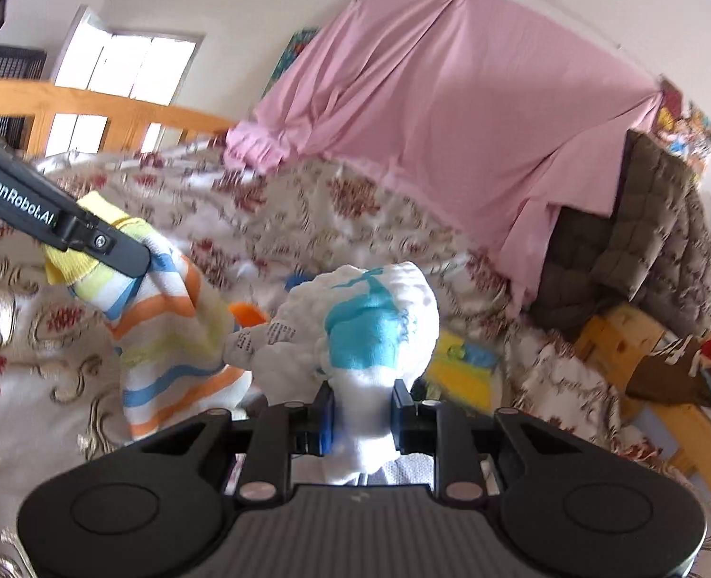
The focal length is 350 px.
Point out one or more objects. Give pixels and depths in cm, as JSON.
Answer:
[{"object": "pink sheet", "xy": [433, 117], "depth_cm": 106.3}, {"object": "brown quilt", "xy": [641, 240], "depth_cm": 58.3}]

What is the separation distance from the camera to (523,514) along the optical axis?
1.76 inches

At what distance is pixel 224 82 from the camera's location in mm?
1267

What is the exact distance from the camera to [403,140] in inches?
42.44

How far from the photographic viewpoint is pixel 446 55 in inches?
39.80

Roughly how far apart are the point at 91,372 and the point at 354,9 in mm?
1444

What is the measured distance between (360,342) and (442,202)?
1033mm

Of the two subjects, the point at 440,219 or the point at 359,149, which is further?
the point at 359,149

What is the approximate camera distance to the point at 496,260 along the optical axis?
2.850 feet

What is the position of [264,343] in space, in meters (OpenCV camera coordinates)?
(-0.041, 0.024, 0.154)

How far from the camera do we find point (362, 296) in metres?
0.14

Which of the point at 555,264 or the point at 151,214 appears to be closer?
the point at 151,214

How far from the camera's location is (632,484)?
0.145ft

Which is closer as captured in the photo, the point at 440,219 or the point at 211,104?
the point at 440,219

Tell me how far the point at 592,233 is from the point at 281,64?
126.2cm

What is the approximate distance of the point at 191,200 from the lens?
514 mm

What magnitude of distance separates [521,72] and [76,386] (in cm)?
142.2

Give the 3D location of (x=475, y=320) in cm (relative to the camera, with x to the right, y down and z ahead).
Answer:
(25.5, 6.5, 71.8)
